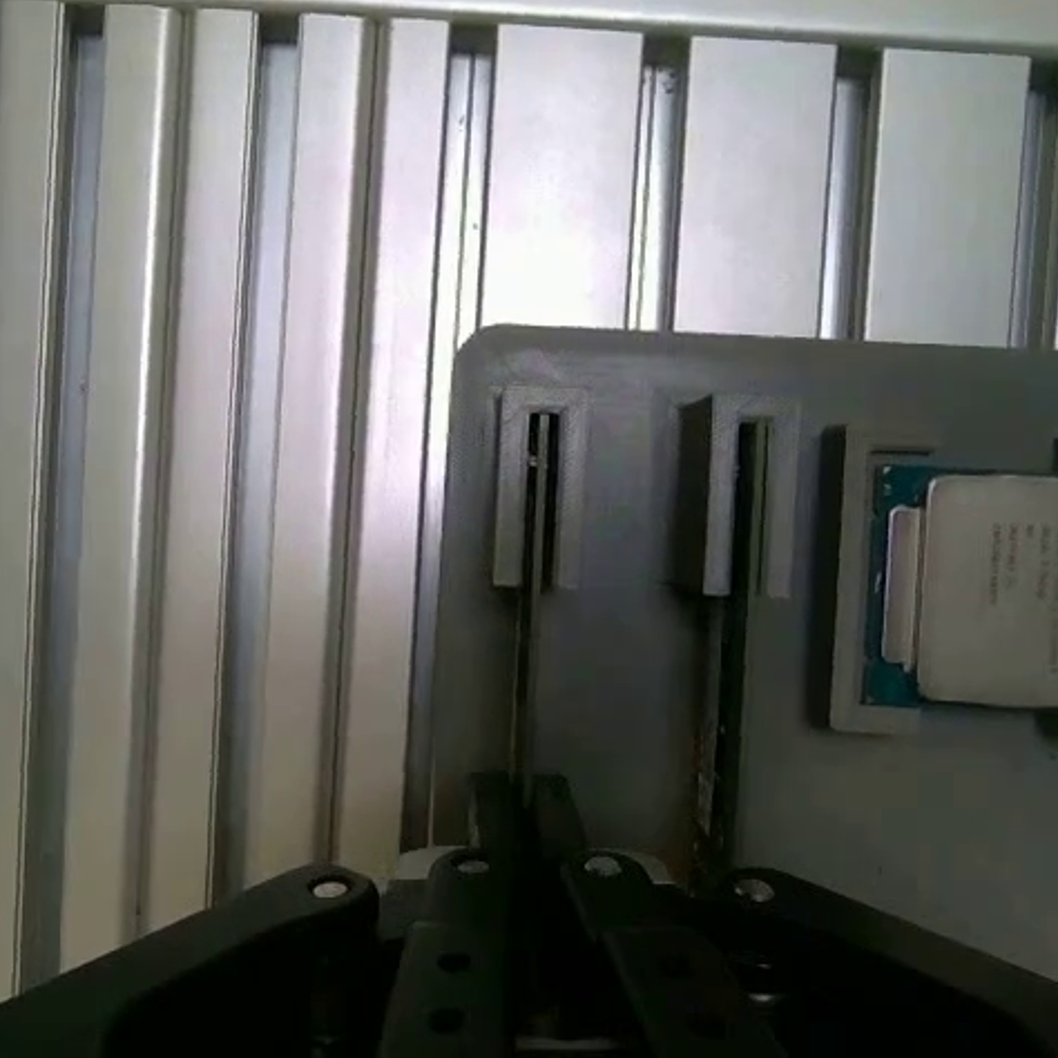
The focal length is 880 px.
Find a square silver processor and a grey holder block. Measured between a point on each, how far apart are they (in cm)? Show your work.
Square silver processor: pixel (1010, 588), depth ≈ 16.0 cm
Grey holder block: pixel (619, 722), depth ≈ 17.4 cm
Difference across the image ≈ 7.4 cm
Depth difference = 17.4 - 16.0 = 1.4 cm
Total distance = √(difference across the image² + depth difference²) = √(7.4² + 1.4²) = 7.5 cm
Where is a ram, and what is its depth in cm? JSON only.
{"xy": [525, 637], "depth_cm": 17.1}
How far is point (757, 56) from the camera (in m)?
0.18
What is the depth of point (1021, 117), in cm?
17.8
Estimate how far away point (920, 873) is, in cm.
17.5
